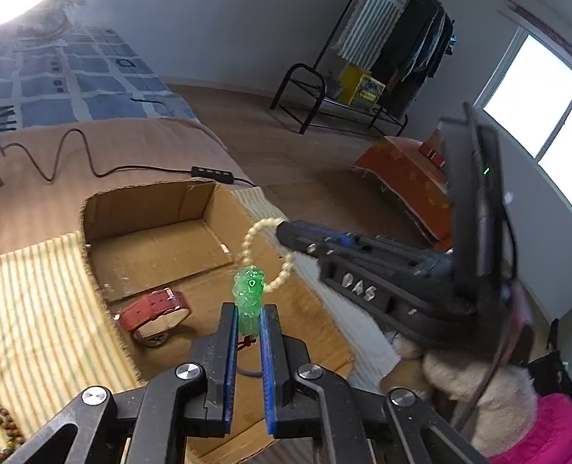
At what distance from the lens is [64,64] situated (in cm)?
57.3

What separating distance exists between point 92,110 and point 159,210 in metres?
0.358

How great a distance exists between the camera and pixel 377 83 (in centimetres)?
201.4

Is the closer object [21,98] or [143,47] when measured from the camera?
[21,98]

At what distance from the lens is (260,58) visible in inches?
71.28

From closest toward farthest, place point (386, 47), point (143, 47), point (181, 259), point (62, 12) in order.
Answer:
point (181, 259), point (62, 12), point (143, 47), point (386, 47)

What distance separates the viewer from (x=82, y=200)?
31.1 cm

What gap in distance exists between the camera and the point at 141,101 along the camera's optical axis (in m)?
0.577

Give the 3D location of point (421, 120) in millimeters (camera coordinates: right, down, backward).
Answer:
(1422, -1127, -2734)

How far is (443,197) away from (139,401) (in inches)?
62.83

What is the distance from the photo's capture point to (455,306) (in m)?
0.115

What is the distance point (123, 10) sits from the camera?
102.4 centimetres

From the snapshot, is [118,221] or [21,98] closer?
[118,221]

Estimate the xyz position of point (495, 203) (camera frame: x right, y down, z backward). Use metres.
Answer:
(0.092, -0.012, -0.108)

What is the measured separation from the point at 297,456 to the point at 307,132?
6.158 feet

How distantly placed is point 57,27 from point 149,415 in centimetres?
111.5

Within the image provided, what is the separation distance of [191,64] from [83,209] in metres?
1.684

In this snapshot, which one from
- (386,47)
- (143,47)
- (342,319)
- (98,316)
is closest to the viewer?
(98,316)

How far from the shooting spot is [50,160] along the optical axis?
1.064ft

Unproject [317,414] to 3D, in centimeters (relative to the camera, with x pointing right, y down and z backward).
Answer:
(0.9, 4.6, -6.6)

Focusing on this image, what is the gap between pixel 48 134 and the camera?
353 millimetres

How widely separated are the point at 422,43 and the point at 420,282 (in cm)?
226.9

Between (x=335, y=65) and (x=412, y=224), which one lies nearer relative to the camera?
(x=412, y=224)
